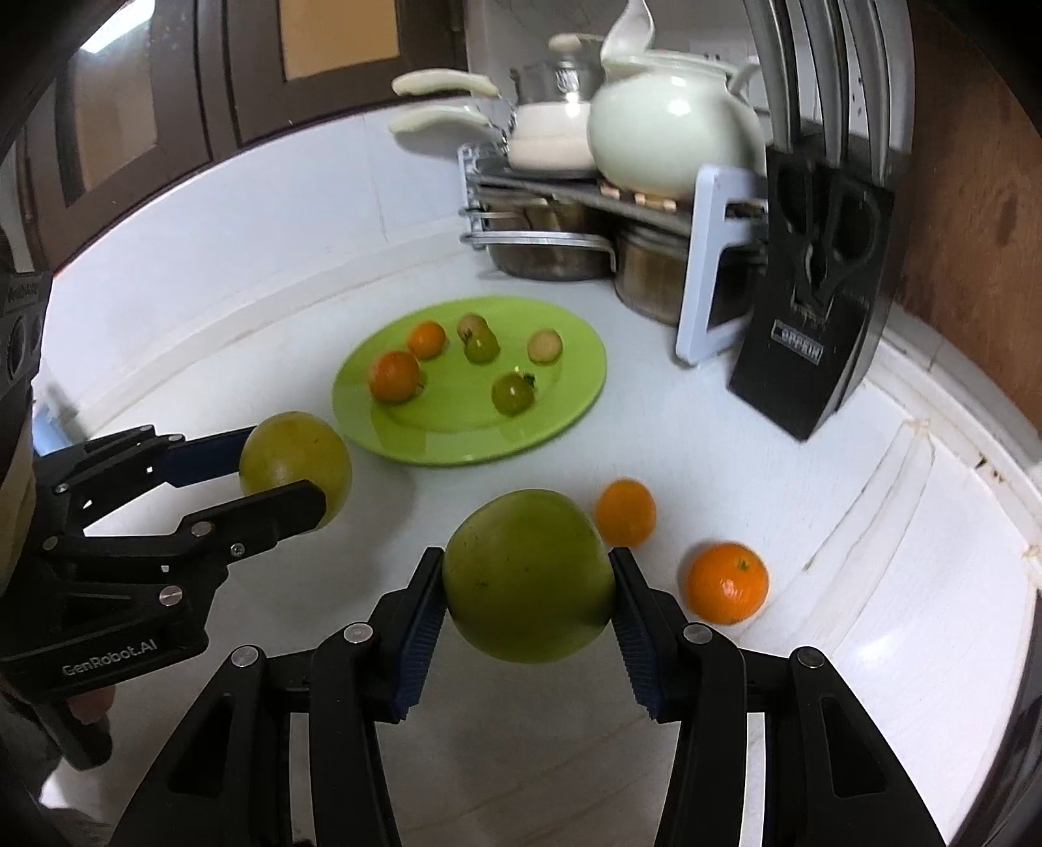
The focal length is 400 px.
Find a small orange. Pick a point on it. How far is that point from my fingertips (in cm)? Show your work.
Where the fingertips would meet: pixel (529, 557), depth ≈ 12.9 cm
Small orange: pixel (626, 512), depth ≈ 19.5 cm
Forward = object depth - fingertip depth = 19.5 - 12.9 = 6.6 cm
Right of the fingertips ≈ 4.9 cm
Down from the fingertips ≈ -0.4 cm
Distance = sqrt(forward^2 + right^2 + down^2) = sqrt(6.6^2 + 4.9^2 + (-0.4)^2) = 8.2 cm
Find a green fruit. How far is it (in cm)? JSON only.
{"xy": [529, 577], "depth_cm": 8.9}
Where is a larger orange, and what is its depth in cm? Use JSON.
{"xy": [727, 584], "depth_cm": 15.7}
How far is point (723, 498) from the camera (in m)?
0.225
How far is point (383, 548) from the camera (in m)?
0.217
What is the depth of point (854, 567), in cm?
17.8
